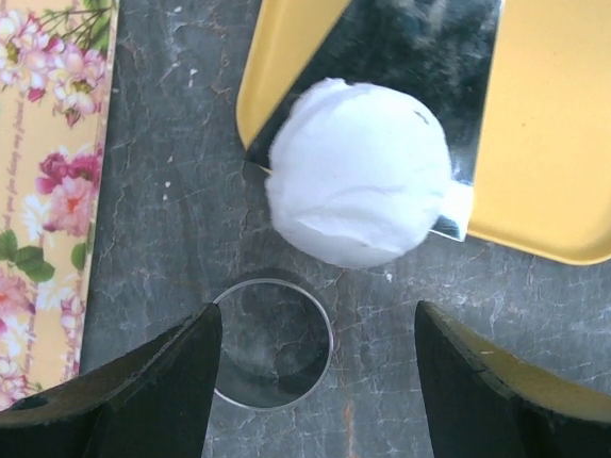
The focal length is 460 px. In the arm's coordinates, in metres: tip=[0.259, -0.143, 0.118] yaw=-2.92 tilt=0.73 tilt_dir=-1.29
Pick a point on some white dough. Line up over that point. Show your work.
White dough: at (360, 180)
Where the gripper would land: (328, 260)
Error right in the picture ~ 0.014 m
Error up in the picture ~ 0.043 m
Picture right, in the arm's axes = (cos(yaw), sin(yaw)) = (cos(-2.92), sin(-2.92)) = (-0.976, -0.220)
Picture up, in the arm's axes = (-sin(yaw), cos(yaw)) = (0.220, -0.976)
Move = error right * picture right + error up * picture up = 0.014 * (-0.976, -0.220) + 0.043 * (0.220, -0.976) = (-0.004, -0.045) m
Target = tip + move = (0.259, -0.143) + (-0.004, -0.045) = (0.255, -0.188) m
Length of the move = sqrt((-0.004)**2 + (-0.045)**2) = 0.045 m
Lined up already (within 0.02 m)? 0.045 >= 0.02, so no
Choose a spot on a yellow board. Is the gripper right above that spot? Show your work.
Yellow board: at (601, 61)
Where the gripper would land: (328, 260)
Error right in the picture ~ 0.141 m
Error up in the picture ~ 0.104 m
Picture right, in the arm's axes = (cos(yaw), sin(yaw)) = (cos(-2.92), sin(-2.92)) = (-0.976, -0.220)
Picture up, in the arm's axes = (-sin(yaw), cos(yaw)) = (0.220, -0.976)
Move = error right * picture right + error up * picture up = 0.141 * (-0.976, -0.220) + 0.104 * (0.220, -0.976) = (-0.115, -0.133) m
Target = tip + move = (0.259, -0.143) + (-0.115, -0.133) = (0.144, -0.276) m
Length of the move = sqrt((-0.115)**2 + (-0.133)**2) = 0.176 m
Lined up (within 0.02 m)? 0.176 >= 0.02, so no
